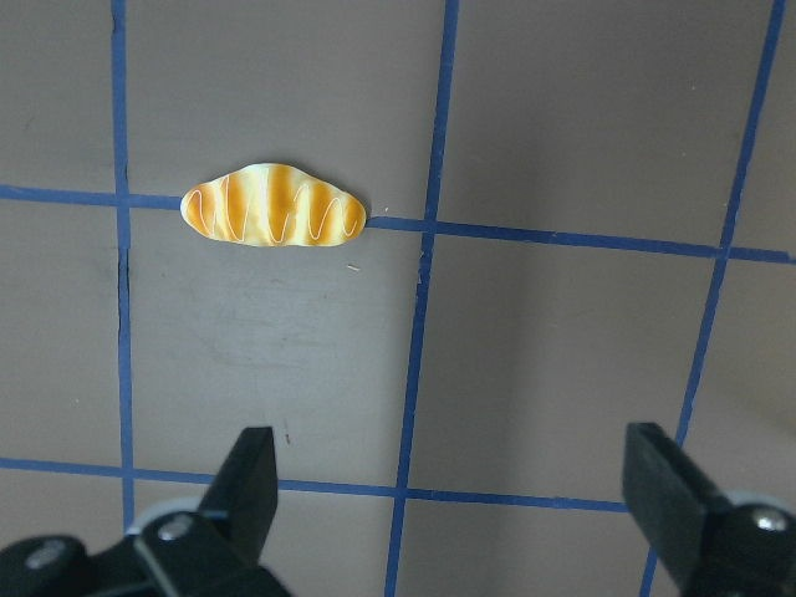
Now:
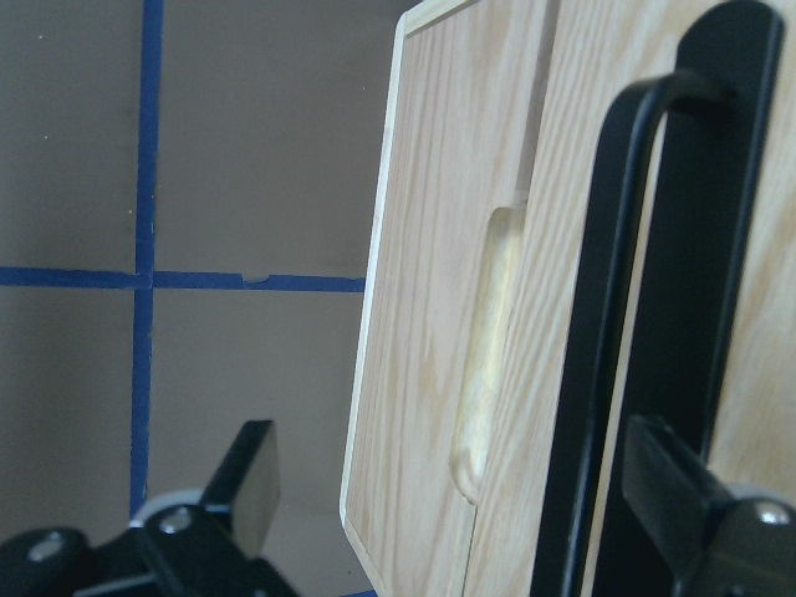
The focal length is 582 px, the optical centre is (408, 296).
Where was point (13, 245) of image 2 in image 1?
[651, 226]
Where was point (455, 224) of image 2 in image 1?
out of view
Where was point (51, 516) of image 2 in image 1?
[633, 409]
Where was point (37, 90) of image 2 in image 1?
[685, 124]
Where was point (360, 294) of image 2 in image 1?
out of view
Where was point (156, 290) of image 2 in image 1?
[729, 260]
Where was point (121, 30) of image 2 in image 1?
[743, 80]
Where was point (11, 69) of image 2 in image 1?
[673, 111]
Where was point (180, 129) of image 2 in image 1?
[768, 147]
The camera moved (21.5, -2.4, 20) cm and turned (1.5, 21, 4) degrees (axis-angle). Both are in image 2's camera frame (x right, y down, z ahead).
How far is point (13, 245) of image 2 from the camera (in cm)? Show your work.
In image 1: (651, 226)
Lens distortion: small
With the camera's turn undone = (651, 226) rotated by (-1.5, -21, -4) degrees = (420, 238)
Disparity in x = 420 - 13 = 407 px
Pixels from centre = 420 - 408 = 12 px
Depth = (focal length · move right - pixels from centre · move ahead) / disparity = (582 · 21.5 - 12 · 20) / 407 = (12513 - 240) / 407 = 12273 / 407 = 30.2 cm
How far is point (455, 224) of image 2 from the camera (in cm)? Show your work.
In image 1: out of view, so can't triangulate
Estimated depth ≈ 27.0 cm
